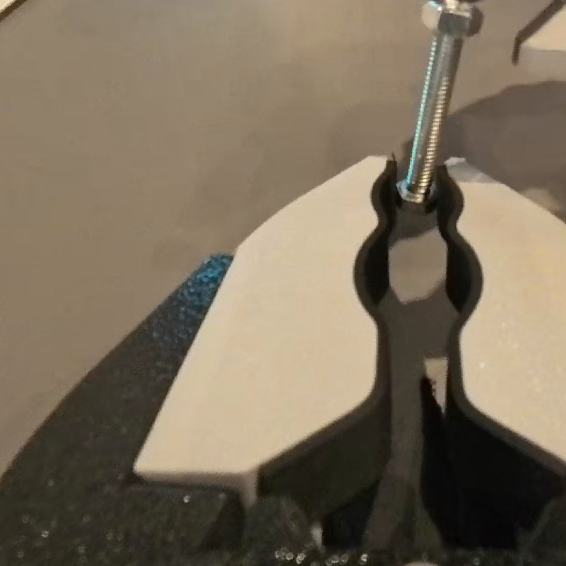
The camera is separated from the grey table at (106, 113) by 8.7in.
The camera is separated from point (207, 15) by 9.4in.
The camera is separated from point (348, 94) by 8.3in.
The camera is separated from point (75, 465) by 3.0in.
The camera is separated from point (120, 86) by 8.9in.
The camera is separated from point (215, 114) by 8.5in.
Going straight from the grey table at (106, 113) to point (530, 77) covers 6.4in.
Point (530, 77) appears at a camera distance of 8.0in.
